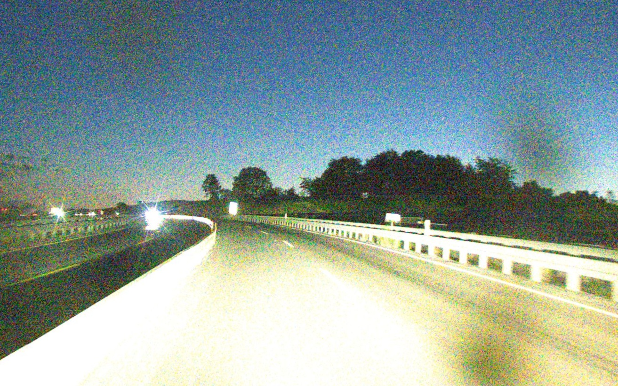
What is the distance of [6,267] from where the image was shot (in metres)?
18.6

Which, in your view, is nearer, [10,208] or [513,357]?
[513,357]

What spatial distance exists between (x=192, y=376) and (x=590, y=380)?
3600 millimetres

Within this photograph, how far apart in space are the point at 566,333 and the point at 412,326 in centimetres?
194

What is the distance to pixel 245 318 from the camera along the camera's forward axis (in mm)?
10558

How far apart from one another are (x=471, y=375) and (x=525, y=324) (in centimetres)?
369

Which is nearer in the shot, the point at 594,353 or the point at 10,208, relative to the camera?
the point at 594,353

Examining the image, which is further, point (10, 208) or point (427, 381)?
point (10, 208)

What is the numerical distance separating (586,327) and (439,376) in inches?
157

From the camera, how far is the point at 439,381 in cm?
684

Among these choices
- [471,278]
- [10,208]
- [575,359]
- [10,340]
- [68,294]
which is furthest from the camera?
[10,208]

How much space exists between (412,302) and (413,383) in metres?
5.99

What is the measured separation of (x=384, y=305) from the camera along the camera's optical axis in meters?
12.2

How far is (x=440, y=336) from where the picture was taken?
9.36m

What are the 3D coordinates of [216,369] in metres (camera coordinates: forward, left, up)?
(7.19, 0.88, -1.60)

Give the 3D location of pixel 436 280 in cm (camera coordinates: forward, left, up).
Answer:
(1667, -279, -183)

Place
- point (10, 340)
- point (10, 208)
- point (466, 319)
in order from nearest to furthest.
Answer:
point (10, 340), point (466, 319), point (10, 208)

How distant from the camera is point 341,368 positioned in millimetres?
7256

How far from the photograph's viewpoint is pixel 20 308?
11.2 metres

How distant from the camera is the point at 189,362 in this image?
749 centimetres

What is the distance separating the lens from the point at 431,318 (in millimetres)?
10796

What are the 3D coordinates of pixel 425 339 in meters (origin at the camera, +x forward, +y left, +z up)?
(9.05, -1.38, -1.66)

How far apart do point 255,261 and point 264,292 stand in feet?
25.8
